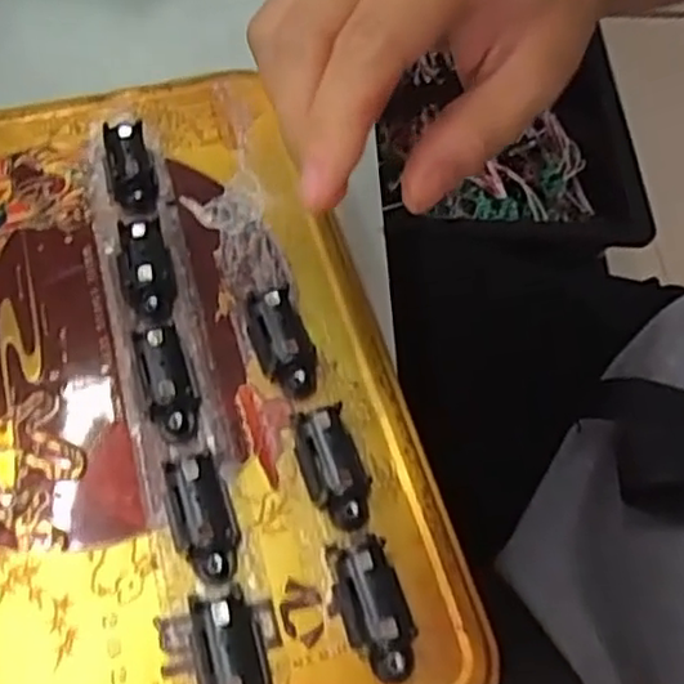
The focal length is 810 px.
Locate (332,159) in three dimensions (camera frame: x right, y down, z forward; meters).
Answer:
(-0.003, -0.043, 0.186)

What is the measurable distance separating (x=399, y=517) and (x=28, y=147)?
185 millimetres

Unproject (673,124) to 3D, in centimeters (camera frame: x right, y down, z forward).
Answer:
(47.6, -32.2, 124.1)

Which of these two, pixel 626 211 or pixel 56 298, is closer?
pixel 56 298

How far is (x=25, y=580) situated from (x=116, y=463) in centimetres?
4.0

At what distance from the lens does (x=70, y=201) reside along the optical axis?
27.5 cm

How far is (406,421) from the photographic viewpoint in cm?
25.9

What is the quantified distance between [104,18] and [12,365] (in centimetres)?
19.0

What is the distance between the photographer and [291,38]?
0.192 metres

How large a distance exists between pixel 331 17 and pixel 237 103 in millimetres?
121

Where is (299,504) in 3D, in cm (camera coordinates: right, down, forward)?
(-1.3, 4.7, 24.1)

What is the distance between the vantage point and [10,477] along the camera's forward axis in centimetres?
23.1

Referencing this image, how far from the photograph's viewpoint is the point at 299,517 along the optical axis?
23.9 cm

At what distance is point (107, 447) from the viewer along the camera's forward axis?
9.41 inches

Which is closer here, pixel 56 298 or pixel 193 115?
pixel 56 298

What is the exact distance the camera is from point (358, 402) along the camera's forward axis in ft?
0.846

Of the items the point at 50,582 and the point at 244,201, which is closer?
the point at 50,582

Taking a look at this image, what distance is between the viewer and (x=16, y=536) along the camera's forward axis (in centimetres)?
22.5

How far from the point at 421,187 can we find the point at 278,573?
113 mm

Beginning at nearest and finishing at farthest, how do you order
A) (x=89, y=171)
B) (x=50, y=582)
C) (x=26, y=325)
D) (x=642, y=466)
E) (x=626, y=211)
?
1. (x=50, y=582)
2. (x=26, y=325)
3. (x=89, y=171)
4. (x=642, y=466)
5. (x=626, y=211)

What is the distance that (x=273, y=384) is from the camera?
0.835 feet

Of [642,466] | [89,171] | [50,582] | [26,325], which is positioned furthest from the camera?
[642,466]

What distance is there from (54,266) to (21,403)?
0.166 ft
